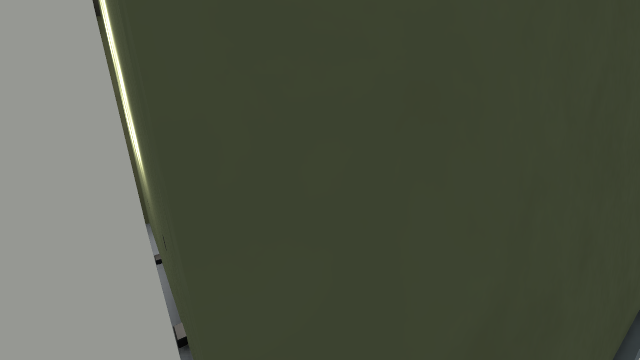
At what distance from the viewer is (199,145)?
230mm

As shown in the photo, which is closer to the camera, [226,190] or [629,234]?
[226,190]

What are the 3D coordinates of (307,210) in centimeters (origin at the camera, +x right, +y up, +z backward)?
(-1.3, -3.1, -29.1)

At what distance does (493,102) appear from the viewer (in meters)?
0.47

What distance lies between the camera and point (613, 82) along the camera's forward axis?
2.761ft

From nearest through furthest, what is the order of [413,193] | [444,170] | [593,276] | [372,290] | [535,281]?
[372,290]
[413,193]
[444,170]
[535,281]
[593,276]

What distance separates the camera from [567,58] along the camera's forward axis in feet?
2.08

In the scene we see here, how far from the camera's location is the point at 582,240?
31.48 inches

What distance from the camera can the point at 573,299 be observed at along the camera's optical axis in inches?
31.41

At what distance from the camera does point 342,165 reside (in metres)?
0.31

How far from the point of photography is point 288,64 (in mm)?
267

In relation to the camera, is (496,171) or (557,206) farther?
(557,206)

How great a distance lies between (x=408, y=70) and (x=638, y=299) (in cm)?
182.5

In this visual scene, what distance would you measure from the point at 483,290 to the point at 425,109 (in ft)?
1.14

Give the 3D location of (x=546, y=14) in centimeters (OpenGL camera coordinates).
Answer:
(43.8, 32.0, -55.9)

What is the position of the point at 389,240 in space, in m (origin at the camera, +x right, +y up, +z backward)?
(0.087, -0.076, -0.362)

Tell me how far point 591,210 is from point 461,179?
2.238 feet

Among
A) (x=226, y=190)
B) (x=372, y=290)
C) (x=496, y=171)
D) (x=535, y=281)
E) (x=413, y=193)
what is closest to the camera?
(x=226, y=190)

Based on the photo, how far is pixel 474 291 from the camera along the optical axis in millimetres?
491

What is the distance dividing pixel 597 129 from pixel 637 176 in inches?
22.99

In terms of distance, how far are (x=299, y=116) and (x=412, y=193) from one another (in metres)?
0.19

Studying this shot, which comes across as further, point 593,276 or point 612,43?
point 593,276

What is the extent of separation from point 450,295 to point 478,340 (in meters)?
0.14
